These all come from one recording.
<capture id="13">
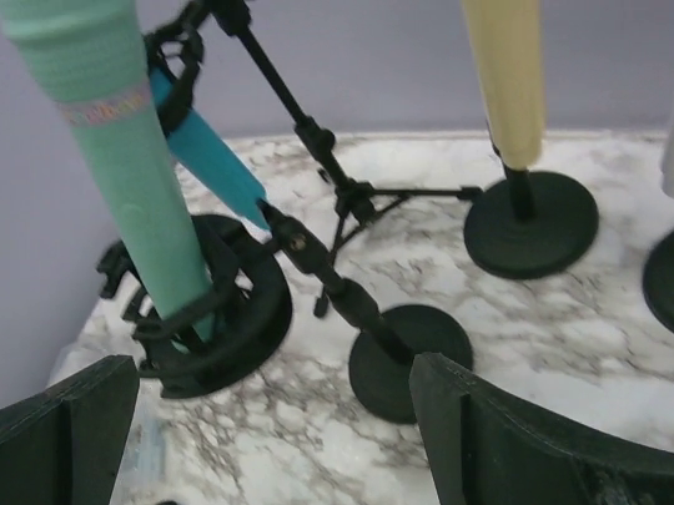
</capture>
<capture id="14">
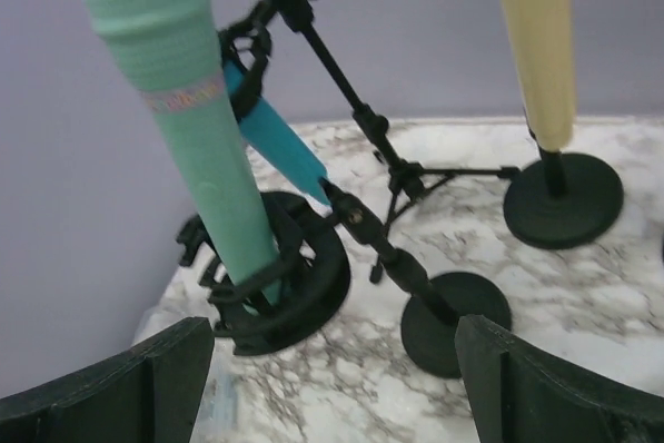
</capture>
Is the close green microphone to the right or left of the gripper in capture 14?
Left
